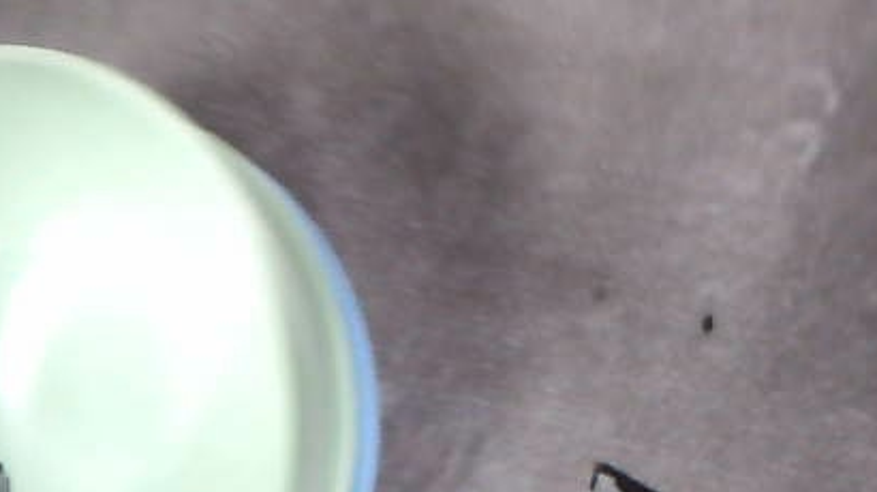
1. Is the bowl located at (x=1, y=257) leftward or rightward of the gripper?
Left, I think.
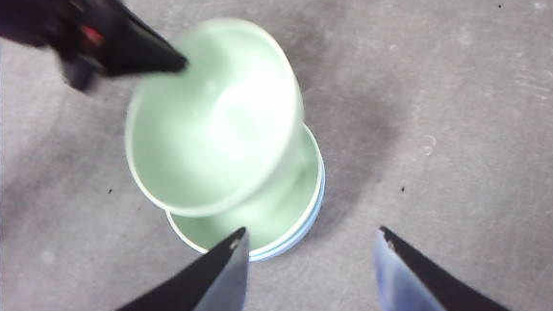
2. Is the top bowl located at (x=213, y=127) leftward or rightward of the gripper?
Left, I think.
